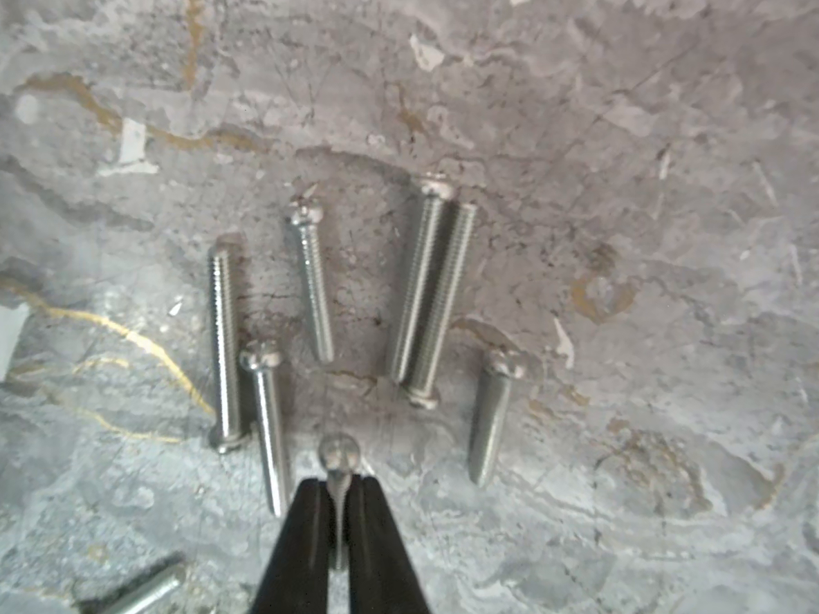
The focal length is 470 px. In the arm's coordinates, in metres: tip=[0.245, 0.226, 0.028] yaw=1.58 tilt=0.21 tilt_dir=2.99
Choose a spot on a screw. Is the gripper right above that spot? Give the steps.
Screw: pixel (337, 451)
Spot straight below the gripper: (348, 443)
Offset right in the image ≈ -0.003 m
Offset up in the image ≈ -0.002 m
Image right, in the arm's axes = (cos(yaw), sin(yaw)) = (cos(1.58), sin(1.58)) = (-0.009, 1.000)
Image up, in the arm's axes = (-sin(yaw), cos(yaw)) = (-1.000, -0.009)
Move = offset right · image right + offset up · image up = -0.003 · (-0.009, 1.000) + (-0.002) · (-1.000, -0.009) = (0.002, -0.003) m
Target = tip + move = (0.245, 0.226) + (0.002, -0.003) = (0.247, 0.223) m
Distance to move = √(0.002² + (-0.003)²) = 0.004 m
Lined up (within 0.02 m)? 0.004 < 0.02, so yes
